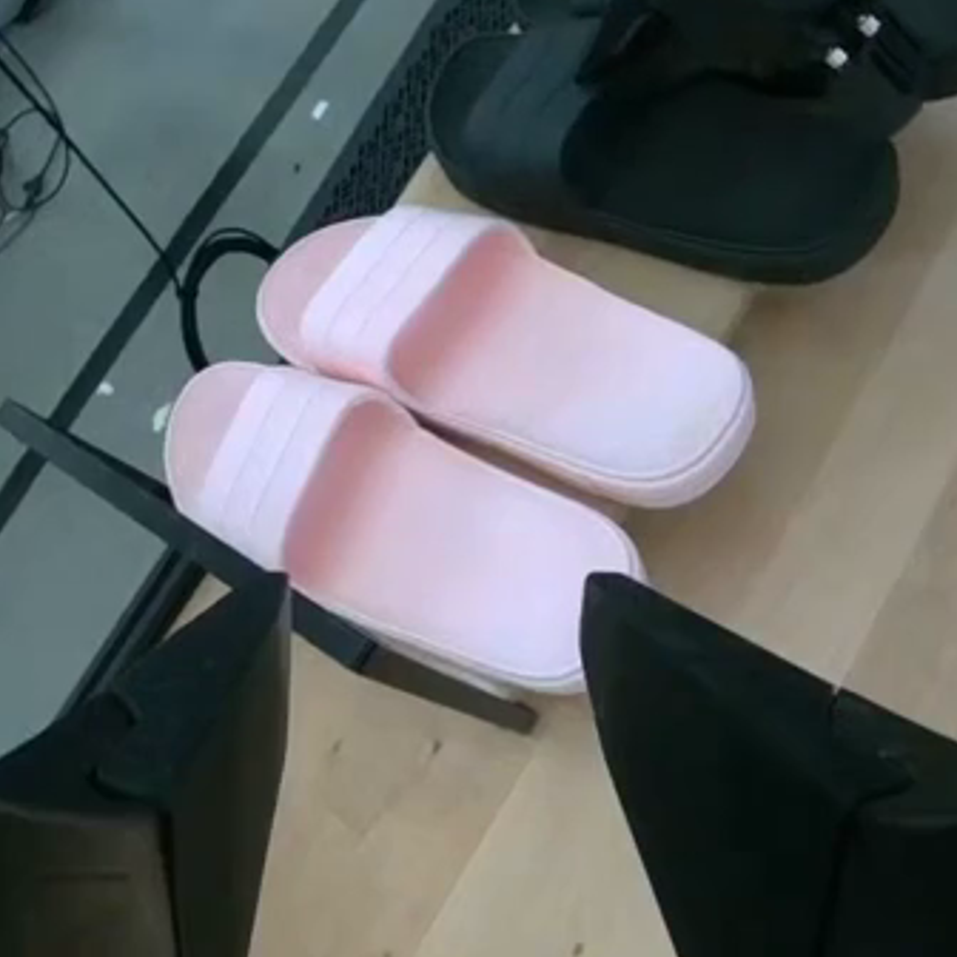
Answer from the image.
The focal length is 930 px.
Operator: Does the pink slide at column 414, row 300 fit in 20 cm of space side to side? (yes/no)
Robot: yes
Operator: How far apart, point to point, are the black slide at column 699, row 172 and the wide strap at column 420, row 240?
Robot: 12.8 cm
Operator: what is distance of the wide strap at column 420, row 240 to the camera
Robot: 42.6 cm
